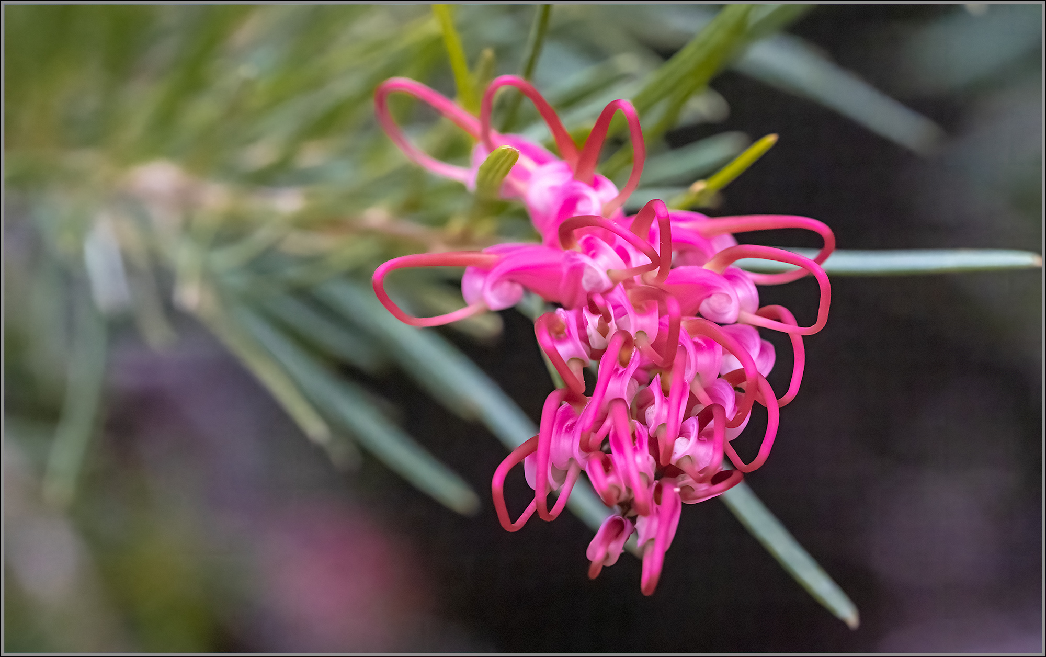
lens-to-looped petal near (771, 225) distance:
7.3 cm.
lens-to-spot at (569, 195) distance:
7.5 cm.
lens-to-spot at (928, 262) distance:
8.1 cm.
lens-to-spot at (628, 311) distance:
6.8 cm.
